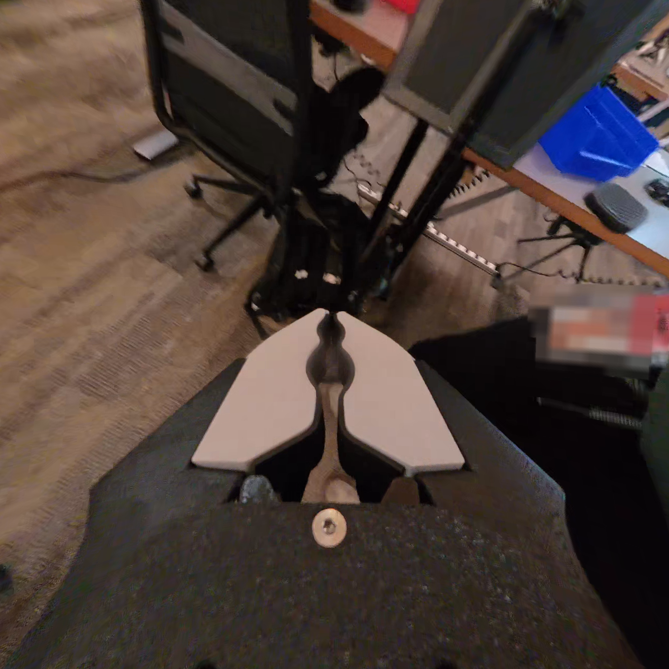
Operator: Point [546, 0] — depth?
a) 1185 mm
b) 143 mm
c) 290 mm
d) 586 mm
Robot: c
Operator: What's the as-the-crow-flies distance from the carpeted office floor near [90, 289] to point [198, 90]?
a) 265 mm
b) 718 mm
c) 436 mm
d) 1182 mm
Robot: b
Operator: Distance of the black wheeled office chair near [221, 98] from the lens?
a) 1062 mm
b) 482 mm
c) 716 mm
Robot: c
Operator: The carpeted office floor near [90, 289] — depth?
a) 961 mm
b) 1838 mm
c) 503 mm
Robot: a
